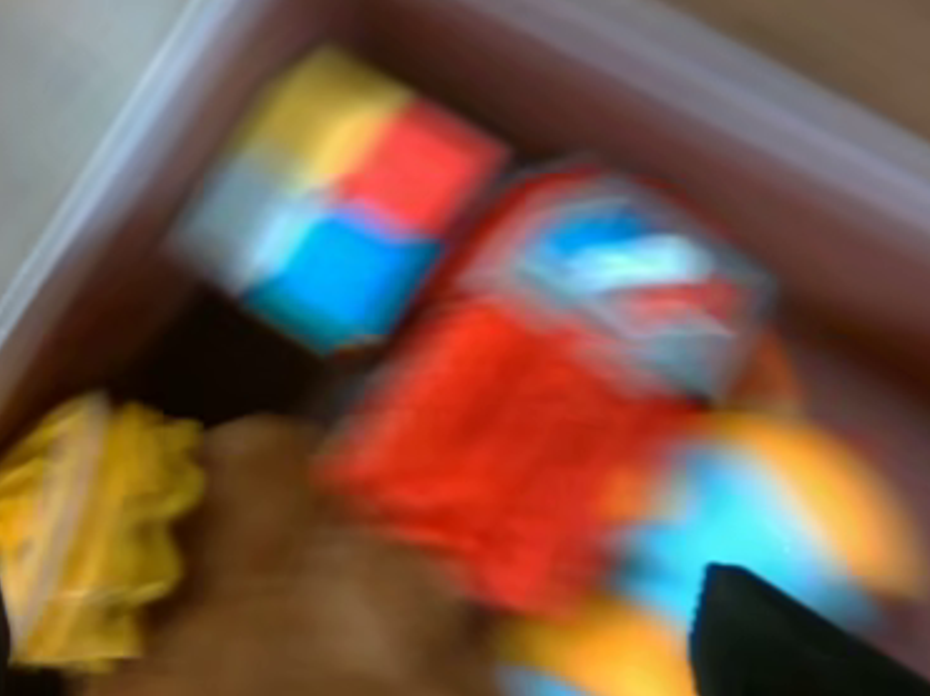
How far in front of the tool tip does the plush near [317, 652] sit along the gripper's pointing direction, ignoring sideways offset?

3.2 centimeters

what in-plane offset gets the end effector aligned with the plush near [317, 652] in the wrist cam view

left by 0.7 centimeters, then down by 4.4 centimeters

